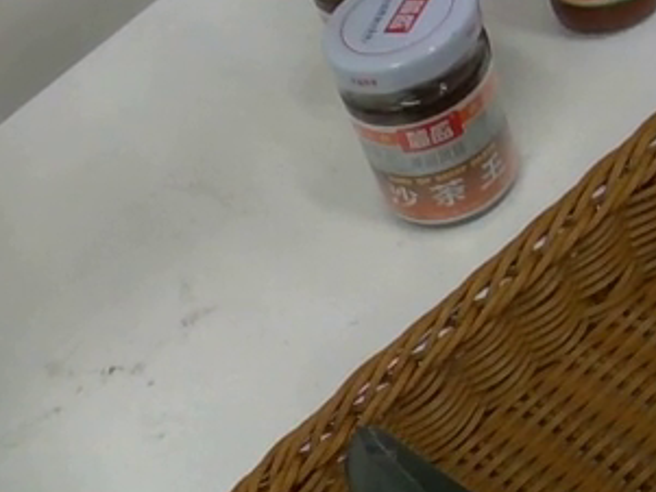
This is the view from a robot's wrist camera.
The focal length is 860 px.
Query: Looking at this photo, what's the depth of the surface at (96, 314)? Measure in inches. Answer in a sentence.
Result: The surface at (96, 314) appears at a camera distance of 17.5 inches.
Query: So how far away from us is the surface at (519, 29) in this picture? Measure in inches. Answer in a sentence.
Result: From where the picture was taken, the surface at (519, 29) is about 18.5 inches away.
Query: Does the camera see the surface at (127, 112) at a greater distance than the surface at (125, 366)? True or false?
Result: true
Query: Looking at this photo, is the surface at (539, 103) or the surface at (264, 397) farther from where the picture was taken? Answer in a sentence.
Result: Comparing the surface at (539, 103) with the surface at (264, 397), the object at greater depth is the surface at (539, 103).
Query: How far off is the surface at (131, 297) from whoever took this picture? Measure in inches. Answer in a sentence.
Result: The surface at (131, 297) appears at a camera distance of 17.5 inches.
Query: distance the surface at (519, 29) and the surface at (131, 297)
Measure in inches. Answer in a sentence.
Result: Measured in 3D, the distance from the surface at (519, 29) to the surface at (131, 297) is 9.5 inches.
